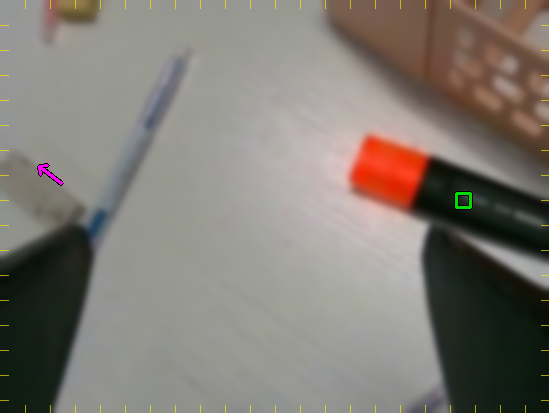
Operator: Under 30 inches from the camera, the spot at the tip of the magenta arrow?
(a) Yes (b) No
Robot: a
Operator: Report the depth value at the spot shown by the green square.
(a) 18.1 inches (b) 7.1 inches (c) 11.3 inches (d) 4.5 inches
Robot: c
